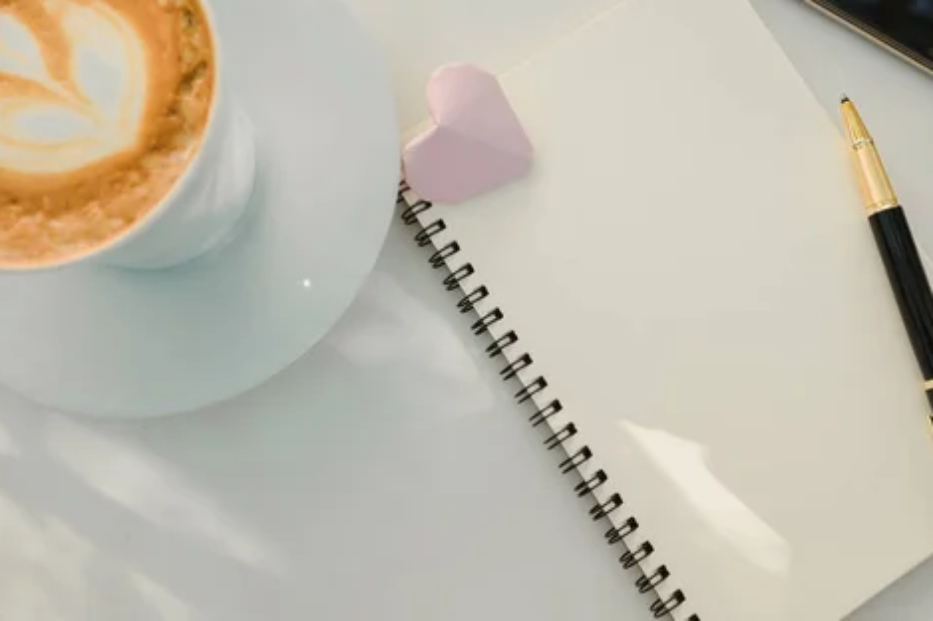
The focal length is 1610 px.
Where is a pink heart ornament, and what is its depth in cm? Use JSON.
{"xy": [466, 138], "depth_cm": 44.6}
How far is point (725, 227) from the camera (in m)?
0.46
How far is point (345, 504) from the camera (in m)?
0.44
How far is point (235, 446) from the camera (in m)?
0.44
